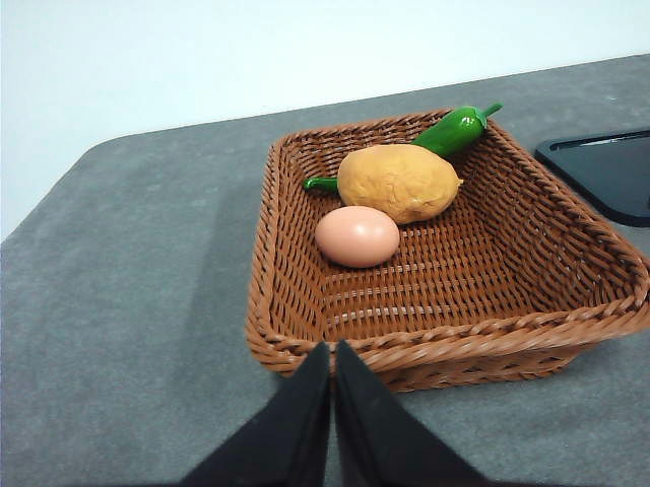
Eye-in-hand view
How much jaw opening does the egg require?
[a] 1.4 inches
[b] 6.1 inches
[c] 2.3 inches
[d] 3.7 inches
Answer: [c]
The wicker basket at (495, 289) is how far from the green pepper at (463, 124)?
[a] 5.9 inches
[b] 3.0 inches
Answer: [a]
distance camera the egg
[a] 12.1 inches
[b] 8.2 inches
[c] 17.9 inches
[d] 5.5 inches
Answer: [a]
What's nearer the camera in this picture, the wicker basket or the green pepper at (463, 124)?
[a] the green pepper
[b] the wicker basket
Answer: [b]
